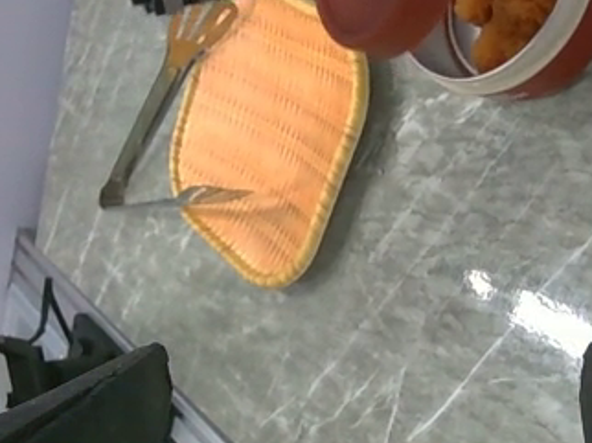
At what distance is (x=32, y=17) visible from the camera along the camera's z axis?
85.3cm

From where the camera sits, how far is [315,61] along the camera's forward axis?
1.662 feet

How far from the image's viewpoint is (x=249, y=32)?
56.3 cm

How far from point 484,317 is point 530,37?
15.6 cm

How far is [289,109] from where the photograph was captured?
536 mm

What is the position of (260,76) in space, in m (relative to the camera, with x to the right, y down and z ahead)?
(-0.025, -0.108, 0.559)

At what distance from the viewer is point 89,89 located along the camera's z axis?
2.638 ft

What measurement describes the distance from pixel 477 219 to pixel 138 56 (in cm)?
42.9

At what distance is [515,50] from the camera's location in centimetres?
36.2

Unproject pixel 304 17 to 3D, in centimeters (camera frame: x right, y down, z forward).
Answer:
(0.7, -13.8, 50.8)

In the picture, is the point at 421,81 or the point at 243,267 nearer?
the point at 421,81

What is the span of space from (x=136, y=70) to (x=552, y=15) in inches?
19.18

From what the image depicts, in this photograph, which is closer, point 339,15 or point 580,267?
point 339,15

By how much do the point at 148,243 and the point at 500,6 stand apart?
1.443 feet

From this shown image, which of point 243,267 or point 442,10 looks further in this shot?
point 243,267

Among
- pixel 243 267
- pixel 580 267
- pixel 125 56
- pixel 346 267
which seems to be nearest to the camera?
pixel 580 267

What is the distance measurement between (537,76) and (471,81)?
3.2cm

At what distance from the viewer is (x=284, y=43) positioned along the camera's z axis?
533mm

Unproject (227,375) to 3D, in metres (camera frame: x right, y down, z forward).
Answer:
(-0.055, 0.127, 0.598)

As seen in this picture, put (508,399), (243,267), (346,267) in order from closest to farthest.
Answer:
(508,399), (346,267), (243,267)

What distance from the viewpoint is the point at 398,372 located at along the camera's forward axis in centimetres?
45.5

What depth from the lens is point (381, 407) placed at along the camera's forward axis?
0.46 m

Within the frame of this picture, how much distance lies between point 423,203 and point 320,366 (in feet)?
0.48
